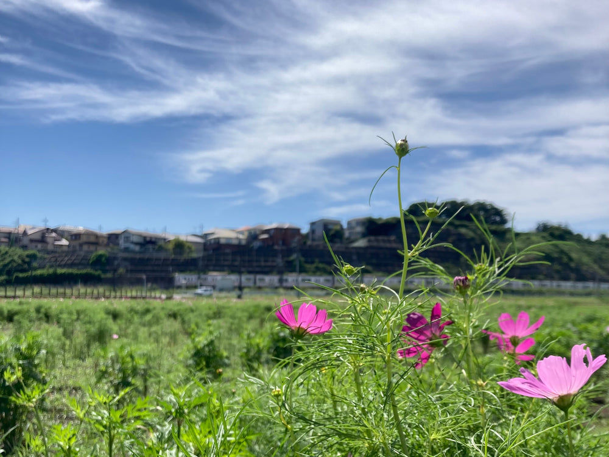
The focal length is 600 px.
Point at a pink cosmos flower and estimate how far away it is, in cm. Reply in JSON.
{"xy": [557, 377], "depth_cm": 46.0}
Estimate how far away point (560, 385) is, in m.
0.458
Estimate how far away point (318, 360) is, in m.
0.507
